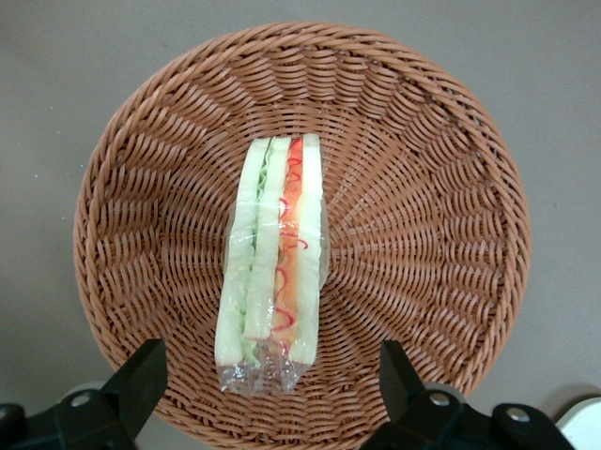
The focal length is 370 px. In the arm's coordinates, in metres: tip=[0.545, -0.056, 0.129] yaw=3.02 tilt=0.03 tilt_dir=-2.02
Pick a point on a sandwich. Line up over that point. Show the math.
Sandwich: pixel (272, 254)
Where the gripper would land: (276, 343)
Gap right in the picture ~ -0.003 m
Gap up in the picture ~ 0.036 m
Picture right, in the arm's axes = (cos(yaw), sin(yaw)) = (cos(3.02), sin(3.02)) = (-0.993, 0.121)
Picture up, in the arm's axes = (-sin(yaw), cos(yaw)) = (-0.121, -0.993)
Move = gap right * picture right + gap up * picture up = -0.003 * (-0.993, 0.121) + 0.036 * (-0.121, -0.993) = (-0.001, -0.036) m
Goal = tip + move = (0.545, -0.056) + (-0.001, -0.036) = (0.544, -0.092) m
Distance to move = sqrt((-0.001)**2 + (-0.036)**2) = 0.036 m
Lined up before the move (within 0.02 m)? 0.036 >= 0.02, so no
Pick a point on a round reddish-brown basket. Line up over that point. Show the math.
Round reddish-brown basket: pixel (423, 187)
Where the gripper would land: (276, 343)
Gap right in the picture ~ 0.103 m
Gap up in the picture ~ 0.067 m
Picture right, in the arm's axes = (cos(yaw), sin(yaw)) = (cos(3.02), sin(3.02)) = (-0.993, 0.121)
Picture up, in the arm's axes = (-sin(yaw), cos(yaw)) = (-0.121, -0.993)
Move = gap right * picture right + gap up * picture up = 0.103 * (-0.993, 0.121) + 0.067 * (-0.121, -0.993) = (-0.110, -0.054) m
Goal = tip + move = (0.545, -0.056) + (-0.110, -0.054) = (0.435, -0.110) m
Distance to move = sqrt((-0.110)**2 + (-0.054)**2) = 0.123 m
Lined up before the move (within 0.02 m)? 0.123 >= 0.02, so no
